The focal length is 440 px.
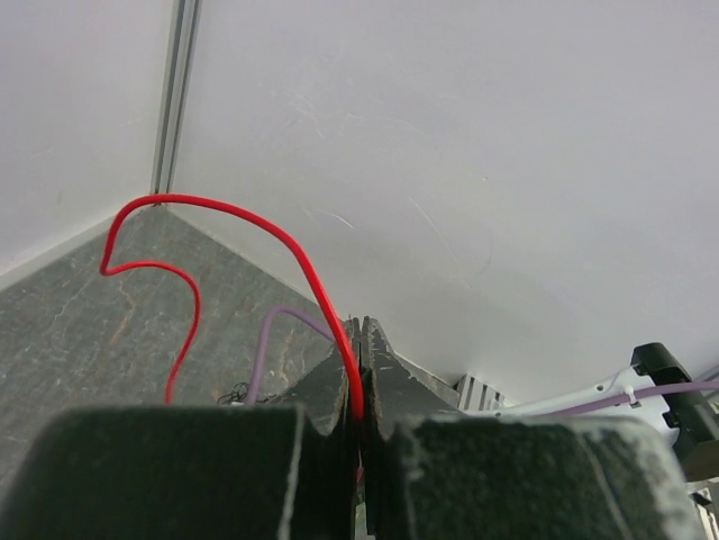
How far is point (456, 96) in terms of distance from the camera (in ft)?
2.038

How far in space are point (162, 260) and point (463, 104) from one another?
0.567 m

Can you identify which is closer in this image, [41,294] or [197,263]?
[41,294]

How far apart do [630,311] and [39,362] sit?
2.845 ft

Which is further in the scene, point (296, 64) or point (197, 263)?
point (197, 263)

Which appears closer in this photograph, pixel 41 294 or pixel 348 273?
pixel 41 294

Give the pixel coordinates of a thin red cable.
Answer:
(169, 199)

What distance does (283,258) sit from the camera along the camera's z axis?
88.2 cm

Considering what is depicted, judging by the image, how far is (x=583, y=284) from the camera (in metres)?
0.702

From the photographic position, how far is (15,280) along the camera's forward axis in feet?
2.105

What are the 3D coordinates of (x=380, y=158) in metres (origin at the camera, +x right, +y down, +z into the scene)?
(0.022, -0.181, 0.708)

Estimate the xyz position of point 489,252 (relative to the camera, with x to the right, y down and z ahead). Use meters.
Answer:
(0.203, -0.031, 0.731)

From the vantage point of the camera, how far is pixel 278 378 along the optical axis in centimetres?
70.8

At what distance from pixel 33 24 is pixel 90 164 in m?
0.232

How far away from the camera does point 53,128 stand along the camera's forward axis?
0.595 m

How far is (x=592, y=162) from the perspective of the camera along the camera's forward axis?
0.605m

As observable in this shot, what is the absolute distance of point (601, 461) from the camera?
3.2 cm

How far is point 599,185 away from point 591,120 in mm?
92
